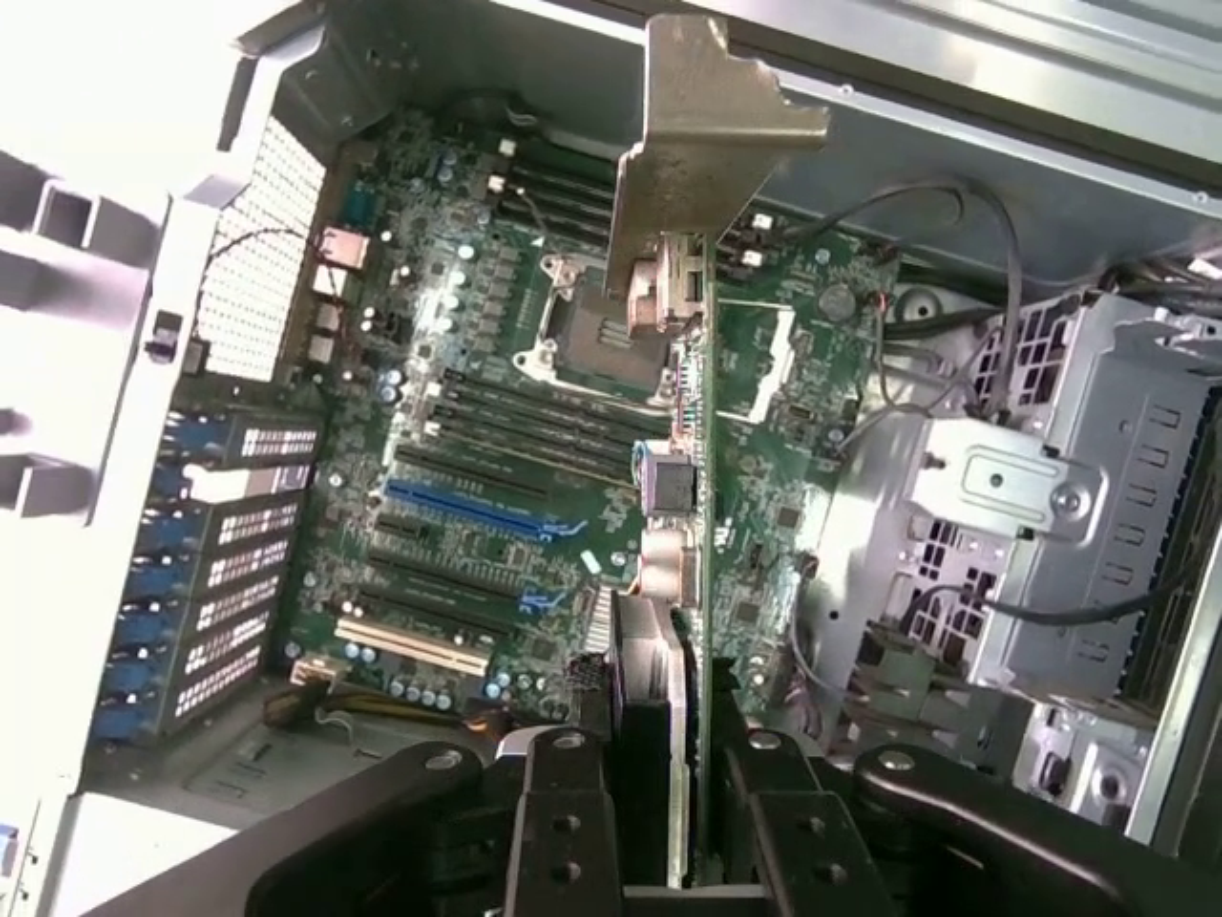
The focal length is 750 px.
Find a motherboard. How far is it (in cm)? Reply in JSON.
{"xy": [499, 402], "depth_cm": 42.1}
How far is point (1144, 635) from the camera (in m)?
0.355
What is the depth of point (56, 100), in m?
0.435
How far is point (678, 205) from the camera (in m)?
0.120
